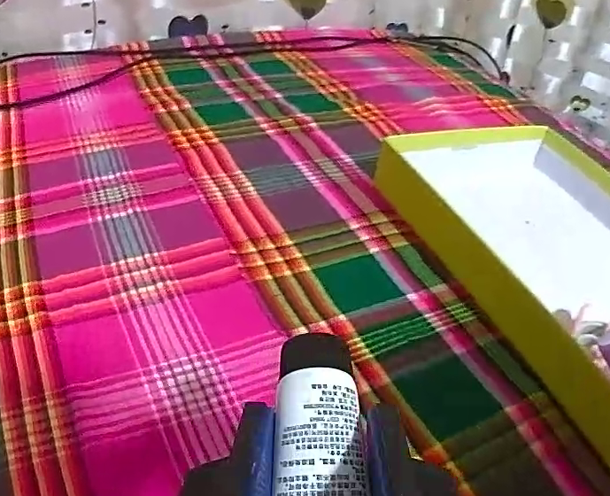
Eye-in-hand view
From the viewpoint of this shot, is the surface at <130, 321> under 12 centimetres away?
nope
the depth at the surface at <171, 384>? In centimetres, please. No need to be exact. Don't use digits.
twenty-one centimetres
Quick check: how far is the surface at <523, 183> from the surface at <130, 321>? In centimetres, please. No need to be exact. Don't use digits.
twenty-eight centimetres
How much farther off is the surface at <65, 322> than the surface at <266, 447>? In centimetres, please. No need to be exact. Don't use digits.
twelve centimetres
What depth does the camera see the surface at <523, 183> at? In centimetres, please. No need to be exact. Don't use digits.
thirty-seven centimetres
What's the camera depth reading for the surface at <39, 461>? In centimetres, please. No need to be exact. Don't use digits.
eighteen centimetres
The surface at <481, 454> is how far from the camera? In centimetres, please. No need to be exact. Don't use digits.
twenty centimetres
